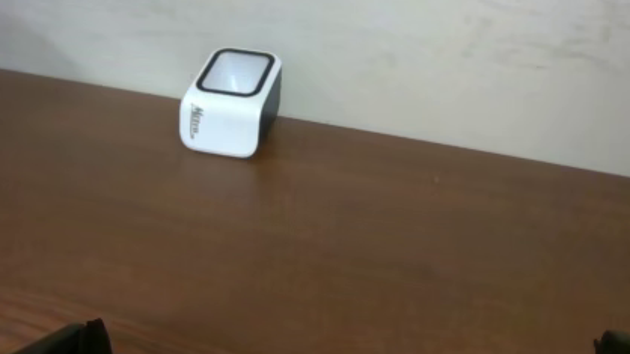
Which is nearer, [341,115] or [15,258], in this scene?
[15,258]

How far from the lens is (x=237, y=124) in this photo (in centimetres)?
53.6

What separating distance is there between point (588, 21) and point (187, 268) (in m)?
0.48

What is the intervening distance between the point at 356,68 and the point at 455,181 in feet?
0.62

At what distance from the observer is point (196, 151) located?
22.08 inches

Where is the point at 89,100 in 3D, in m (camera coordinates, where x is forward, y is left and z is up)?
(0.675, 0.304, 0.104)

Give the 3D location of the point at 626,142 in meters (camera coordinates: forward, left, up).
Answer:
(0.558, -0.369, 0.041)

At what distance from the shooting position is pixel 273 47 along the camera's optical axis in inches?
24.75

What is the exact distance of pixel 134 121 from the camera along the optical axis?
2.049 feet

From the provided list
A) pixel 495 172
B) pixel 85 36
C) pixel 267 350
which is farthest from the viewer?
pixel 85 36

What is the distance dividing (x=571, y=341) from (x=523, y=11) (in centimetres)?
35.5

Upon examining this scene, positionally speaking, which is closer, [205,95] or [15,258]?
[15,258]

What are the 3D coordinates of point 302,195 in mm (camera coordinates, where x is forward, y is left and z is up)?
(495, 12, -18)

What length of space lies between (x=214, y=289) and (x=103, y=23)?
0.48 metres

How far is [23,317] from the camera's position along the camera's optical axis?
1.086ft

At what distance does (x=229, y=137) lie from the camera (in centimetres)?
54.4

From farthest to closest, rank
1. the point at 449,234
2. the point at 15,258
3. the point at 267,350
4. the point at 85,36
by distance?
the point at 85,36
the point at 449,234
the point at 15,258
the point at 267,350

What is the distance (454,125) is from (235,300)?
0.38 m

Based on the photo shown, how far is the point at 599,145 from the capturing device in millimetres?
569

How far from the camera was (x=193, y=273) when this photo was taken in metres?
0.38

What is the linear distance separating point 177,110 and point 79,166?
0.18 m

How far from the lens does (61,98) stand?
0.67 meters
